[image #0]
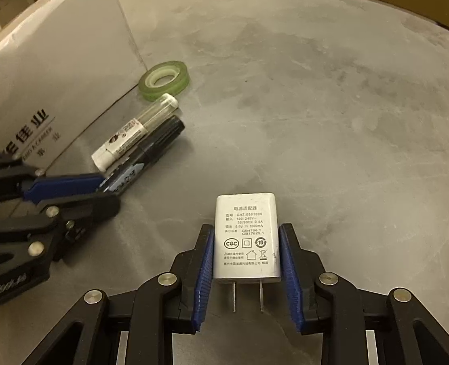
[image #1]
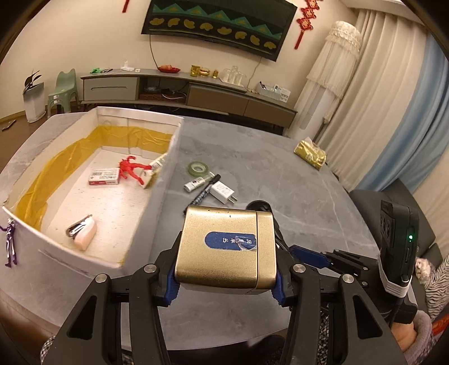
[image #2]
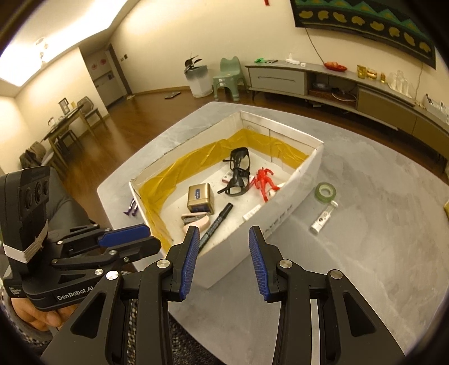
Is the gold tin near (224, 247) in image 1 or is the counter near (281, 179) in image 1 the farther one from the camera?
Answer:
The counter
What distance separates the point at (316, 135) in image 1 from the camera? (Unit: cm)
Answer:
186.1 centimeters
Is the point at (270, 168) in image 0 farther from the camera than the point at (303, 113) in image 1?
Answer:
No
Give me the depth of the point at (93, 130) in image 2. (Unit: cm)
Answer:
313.3 centimeters
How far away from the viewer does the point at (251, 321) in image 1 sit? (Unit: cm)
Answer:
20.5 centimeters
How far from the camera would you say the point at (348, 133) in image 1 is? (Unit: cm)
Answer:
147.3 centimeters
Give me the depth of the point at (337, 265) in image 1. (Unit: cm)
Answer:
16.4 centimeters
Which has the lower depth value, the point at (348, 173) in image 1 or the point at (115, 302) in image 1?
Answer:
The point at (115, 302) in image 1
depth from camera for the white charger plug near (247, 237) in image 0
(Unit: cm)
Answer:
11.0 centimeters
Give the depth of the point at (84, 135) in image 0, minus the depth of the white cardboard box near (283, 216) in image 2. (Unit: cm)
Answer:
-7.9 centimeters
